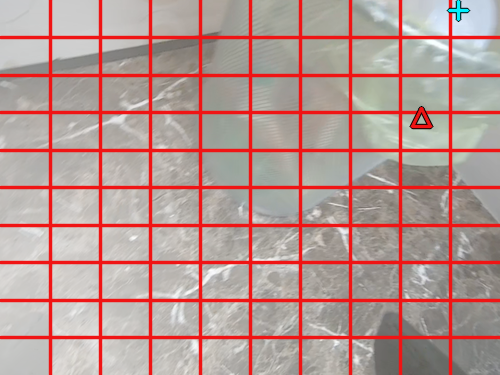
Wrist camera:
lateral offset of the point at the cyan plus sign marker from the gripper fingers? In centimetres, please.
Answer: 14.0cm right
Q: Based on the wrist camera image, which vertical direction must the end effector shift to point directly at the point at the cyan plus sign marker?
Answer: up
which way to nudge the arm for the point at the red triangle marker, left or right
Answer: right
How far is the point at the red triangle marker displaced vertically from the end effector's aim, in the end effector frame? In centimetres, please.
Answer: 0.4cm up
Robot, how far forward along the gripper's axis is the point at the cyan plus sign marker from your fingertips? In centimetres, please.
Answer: 13.2cm
